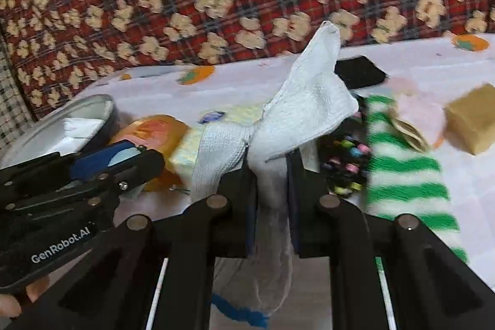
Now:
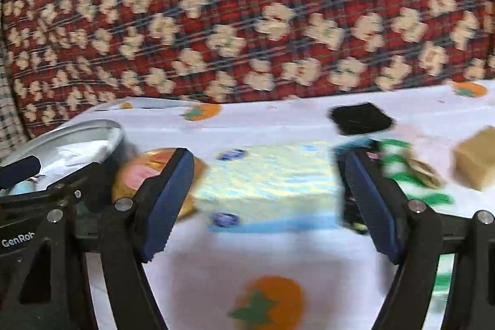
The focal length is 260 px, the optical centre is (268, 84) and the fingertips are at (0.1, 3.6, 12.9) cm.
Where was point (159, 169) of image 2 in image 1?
[142, 137]
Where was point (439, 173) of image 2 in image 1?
[424, 135]
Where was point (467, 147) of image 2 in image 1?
[460, 106]
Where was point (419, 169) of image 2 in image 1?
[403, 130]
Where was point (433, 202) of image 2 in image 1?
[417, 168]
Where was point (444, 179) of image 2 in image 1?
[429, 142]
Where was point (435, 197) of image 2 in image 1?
[419, 161]
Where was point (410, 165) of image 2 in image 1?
[394, 125]
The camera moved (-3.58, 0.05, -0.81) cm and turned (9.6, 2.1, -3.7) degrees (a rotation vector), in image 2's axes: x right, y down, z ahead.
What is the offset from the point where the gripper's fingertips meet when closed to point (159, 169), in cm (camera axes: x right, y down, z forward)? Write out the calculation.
Match in image 1: (142, 137)
Lens distortion: significant, but it mostly cancels in the depth
Without the rotation = (142, 137) rotated by (-9.6, -2.1, 3.7) degrees = (119, 177)
Disparity in x = 119 - 159 = -40 px
Pixels from centre = 119 - 268 = -149 px
Depth = (focal length * move right - pixels from centre * move ahead) / disparity = (260 * (-3.58) - (-149) * (-0.81)) / (-40) = (-930.8 - 120.69) / (-40) = -1051.49 / (-40) = 26.3 cm
Right of the camera ~ -12.3 cm
Down from the camera ~ 9.5 cm
From the fingertips = (right, down, depth) - fingertips = (-12.3, 9.5, 26.3) - (0.1, 3.6, 12.9) = (-12.4, 5.9, 13.4) cm
Between the fingers? no
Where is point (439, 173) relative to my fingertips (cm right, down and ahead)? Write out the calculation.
Match in image 1: (424, 135)
Lens distortion: too large to triangulate
Estimated depth ~ 17.5 cm
Right of the camera ~ 14.4 cm
Down from the camera ~ 7.5 cm
From the fingertips = (right, down, depth) - fingertips = (14.4, 7.5, 17.5) - (0.1, 3.6, 12.9) = (14.3, 3.9, 4.6) cm
Between the fingers? no
